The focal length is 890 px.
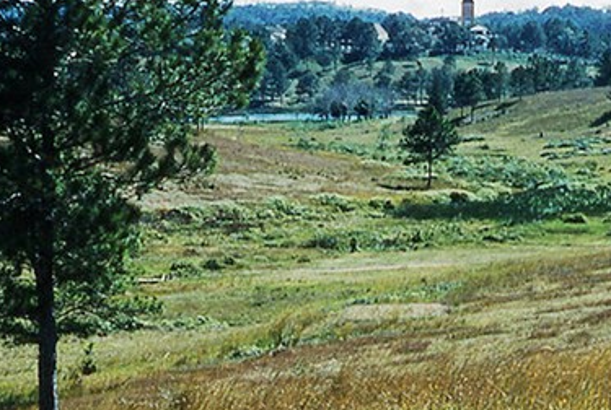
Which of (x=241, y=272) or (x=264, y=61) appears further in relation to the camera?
(x=241, y=272)

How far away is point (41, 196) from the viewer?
17.5m

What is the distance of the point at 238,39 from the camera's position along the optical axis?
1844 centimetres

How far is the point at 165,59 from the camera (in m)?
18.0

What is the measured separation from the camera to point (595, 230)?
223 feet

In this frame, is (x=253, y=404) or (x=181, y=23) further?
(x=181, y=23)

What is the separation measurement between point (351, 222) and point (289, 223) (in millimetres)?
5383

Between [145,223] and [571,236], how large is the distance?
32.1m

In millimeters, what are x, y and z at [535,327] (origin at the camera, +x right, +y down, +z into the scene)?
(6610, 3562, 25047)

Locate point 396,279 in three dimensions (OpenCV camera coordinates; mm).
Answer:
(4964, 4015, 47929)

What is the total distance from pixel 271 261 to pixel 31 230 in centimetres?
4140

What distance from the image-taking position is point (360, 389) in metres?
13.7

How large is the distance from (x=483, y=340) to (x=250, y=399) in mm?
10731

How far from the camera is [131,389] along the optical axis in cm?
2346

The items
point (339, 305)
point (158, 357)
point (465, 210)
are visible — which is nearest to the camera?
point (158, 357)

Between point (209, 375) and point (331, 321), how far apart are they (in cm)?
1186

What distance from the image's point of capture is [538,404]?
9.86 meters

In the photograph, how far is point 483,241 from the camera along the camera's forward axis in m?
65.0

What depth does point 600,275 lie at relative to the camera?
39565 mm

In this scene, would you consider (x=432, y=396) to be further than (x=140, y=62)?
No

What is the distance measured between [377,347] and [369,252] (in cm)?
3790

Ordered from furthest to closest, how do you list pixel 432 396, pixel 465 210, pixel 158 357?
pixel 465 210 > pixel 158 357 > pixel 432 396

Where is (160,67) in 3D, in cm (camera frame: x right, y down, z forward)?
(-281, -272, 1796)
